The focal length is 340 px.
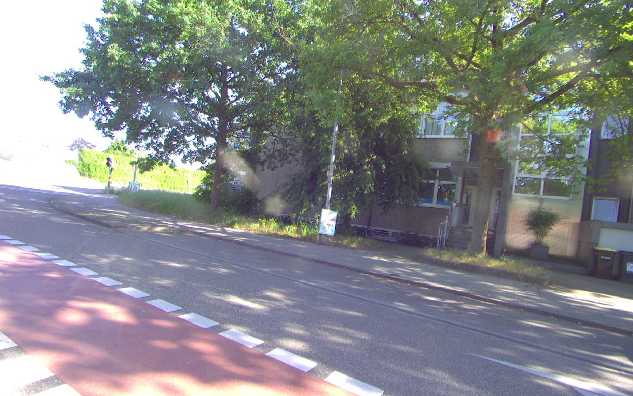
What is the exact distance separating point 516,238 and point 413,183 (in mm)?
6245

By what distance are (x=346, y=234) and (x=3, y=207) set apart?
45.6 ft

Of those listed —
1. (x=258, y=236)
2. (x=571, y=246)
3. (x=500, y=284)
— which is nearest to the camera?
(x=500, y=284)

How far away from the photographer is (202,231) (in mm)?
12284

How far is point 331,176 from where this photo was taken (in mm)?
12177

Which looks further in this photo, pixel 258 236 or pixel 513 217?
pixel 513 217

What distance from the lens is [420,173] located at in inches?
648

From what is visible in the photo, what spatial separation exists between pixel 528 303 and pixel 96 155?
233 ft

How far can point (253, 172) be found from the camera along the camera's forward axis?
84.6 feet

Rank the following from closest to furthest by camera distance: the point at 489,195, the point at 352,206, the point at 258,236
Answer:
the point at 489,195
the point at 258,236
the point at 352,206

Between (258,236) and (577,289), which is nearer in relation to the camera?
(577,289)

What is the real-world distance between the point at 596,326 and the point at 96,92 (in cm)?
1613

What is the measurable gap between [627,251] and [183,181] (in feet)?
260

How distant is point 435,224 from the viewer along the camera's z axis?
1878 cm

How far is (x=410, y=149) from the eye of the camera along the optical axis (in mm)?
14494

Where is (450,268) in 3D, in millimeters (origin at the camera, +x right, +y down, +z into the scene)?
(3957, 2014, 9891)

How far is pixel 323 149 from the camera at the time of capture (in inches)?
523

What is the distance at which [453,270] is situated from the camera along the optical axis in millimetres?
9643

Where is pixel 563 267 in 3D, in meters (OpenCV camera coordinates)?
(9.49, 2.56, 12.93)

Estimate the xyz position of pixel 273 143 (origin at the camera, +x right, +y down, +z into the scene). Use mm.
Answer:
(-2699, -3288, 21342)

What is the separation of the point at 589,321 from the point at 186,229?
11551 millimetres

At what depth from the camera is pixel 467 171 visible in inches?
610

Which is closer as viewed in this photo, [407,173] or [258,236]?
[258,236]
